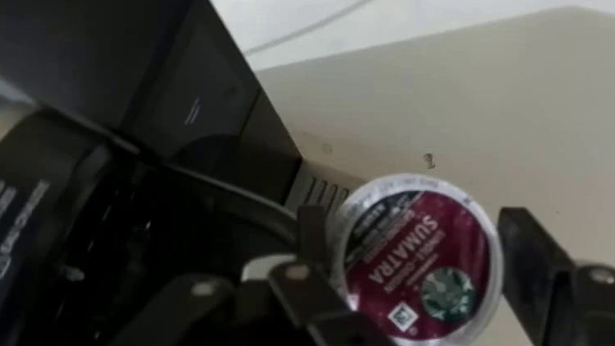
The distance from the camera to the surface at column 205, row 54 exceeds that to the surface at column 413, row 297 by 17 centimeters.
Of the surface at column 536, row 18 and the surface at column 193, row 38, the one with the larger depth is the surface at column 536, row 18.
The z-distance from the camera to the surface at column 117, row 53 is 29 centimeters.
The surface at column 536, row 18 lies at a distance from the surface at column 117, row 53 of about 45 centimeters.
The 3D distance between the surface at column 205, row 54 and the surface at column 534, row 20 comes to 40 centimeters.
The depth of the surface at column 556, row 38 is 59 centimeters.
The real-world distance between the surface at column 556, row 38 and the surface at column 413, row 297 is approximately 51 centimeters.
